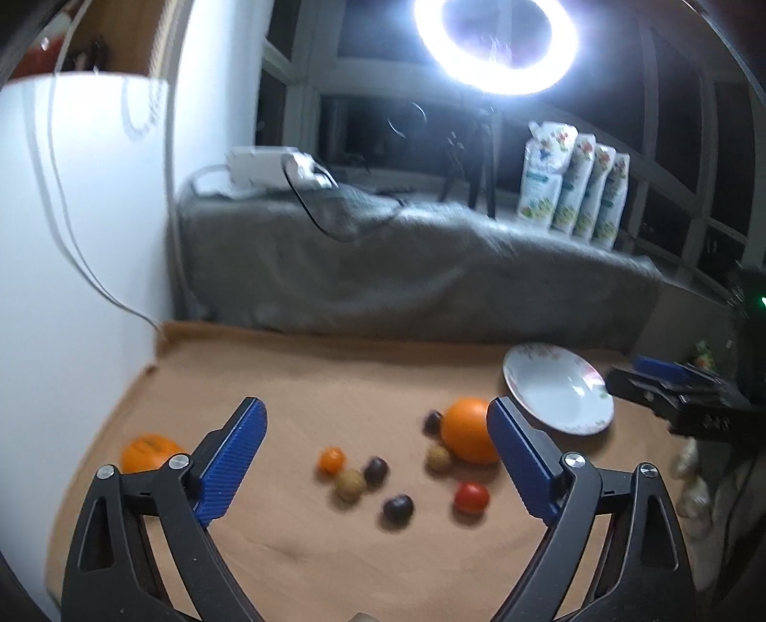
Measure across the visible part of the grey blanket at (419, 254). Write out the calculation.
Physical size ≈ 17.6 cm
Edges: (414, 340), (423, 203)
Apparent size = sqrt((423 - 414)^2 + (340 - 203)^2) = 137 px
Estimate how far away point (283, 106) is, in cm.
78.5
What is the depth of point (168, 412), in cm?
25.6
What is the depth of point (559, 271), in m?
0.352
